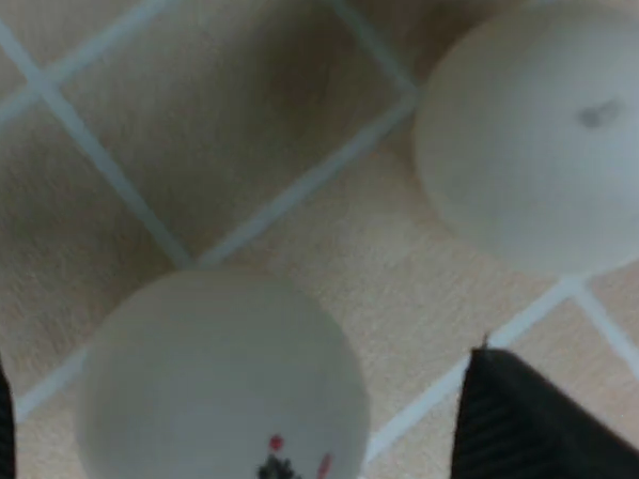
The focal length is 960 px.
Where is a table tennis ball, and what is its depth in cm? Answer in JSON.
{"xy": [224, 400], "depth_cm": 11.6}
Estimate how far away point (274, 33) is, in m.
0.164
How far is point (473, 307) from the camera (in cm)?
16.0
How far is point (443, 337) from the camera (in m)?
0.159
